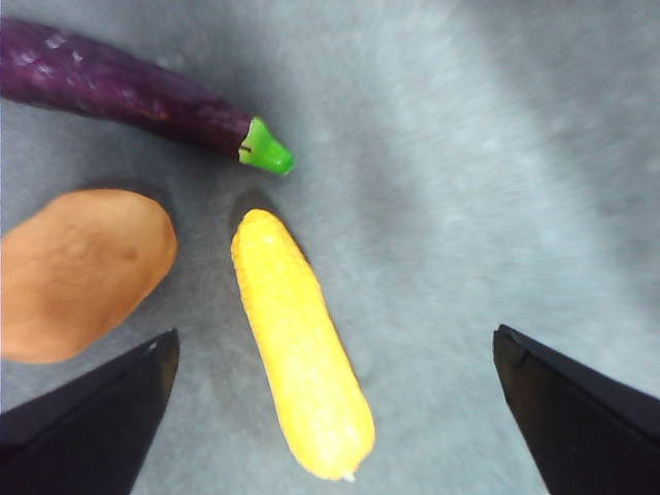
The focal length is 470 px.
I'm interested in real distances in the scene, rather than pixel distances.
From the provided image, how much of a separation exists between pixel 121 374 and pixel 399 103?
23.7cm

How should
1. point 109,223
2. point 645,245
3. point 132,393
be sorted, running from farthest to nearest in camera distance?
point 645,245 → point 109,223 → point 132,393

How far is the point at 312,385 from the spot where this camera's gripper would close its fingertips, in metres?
0.090

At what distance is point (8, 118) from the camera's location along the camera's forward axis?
0.254 meters

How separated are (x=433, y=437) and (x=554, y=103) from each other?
0.725 feet

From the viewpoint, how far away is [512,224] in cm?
28.6

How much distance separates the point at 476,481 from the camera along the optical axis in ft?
0.849

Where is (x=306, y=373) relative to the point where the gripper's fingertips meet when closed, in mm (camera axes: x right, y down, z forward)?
(-14, 31, 83)

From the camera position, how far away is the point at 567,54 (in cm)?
31.2

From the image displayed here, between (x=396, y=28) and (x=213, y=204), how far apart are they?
0.161 m

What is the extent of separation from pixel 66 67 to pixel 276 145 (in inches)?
4.16

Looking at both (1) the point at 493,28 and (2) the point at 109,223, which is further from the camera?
(1) the point at 493,28

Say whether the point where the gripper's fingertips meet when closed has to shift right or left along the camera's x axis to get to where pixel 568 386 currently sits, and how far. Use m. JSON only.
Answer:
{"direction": "right", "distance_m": 0.048}

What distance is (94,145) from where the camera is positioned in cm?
25.8

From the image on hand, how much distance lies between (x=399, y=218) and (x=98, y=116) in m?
0.171

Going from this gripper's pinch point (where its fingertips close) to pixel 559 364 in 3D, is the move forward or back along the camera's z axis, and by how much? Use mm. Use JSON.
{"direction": "back", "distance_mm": 28}

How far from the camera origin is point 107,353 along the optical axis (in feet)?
0.793

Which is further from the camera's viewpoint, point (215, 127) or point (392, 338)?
point (392, 338)

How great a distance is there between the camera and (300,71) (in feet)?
0.929

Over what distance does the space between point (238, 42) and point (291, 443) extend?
22.6 centimetres

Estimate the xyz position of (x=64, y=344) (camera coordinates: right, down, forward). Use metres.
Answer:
(-0.114, 0.040, 0.196)

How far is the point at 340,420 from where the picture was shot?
0.214 metres

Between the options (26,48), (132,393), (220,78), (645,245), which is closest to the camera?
(132,393)

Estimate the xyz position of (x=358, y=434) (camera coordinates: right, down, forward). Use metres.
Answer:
(0.009, 0.086, 0.217)

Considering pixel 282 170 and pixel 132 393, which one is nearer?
pixel 132 393

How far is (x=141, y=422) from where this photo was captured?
0.110m

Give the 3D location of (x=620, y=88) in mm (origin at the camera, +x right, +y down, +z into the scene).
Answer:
(188, -107, 313)
